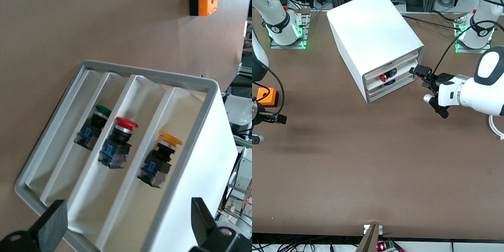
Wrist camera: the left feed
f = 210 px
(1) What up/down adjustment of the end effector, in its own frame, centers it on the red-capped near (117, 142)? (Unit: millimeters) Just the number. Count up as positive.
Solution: 19
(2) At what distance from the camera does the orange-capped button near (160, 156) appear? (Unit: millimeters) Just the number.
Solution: 309
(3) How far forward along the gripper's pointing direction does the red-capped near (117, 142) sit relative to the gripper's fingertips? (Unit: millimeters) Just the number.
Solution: 161
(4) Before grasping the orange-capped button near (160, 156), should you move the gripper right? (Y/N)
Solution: Y.
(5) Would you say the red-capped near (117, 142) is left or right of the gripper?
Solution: left
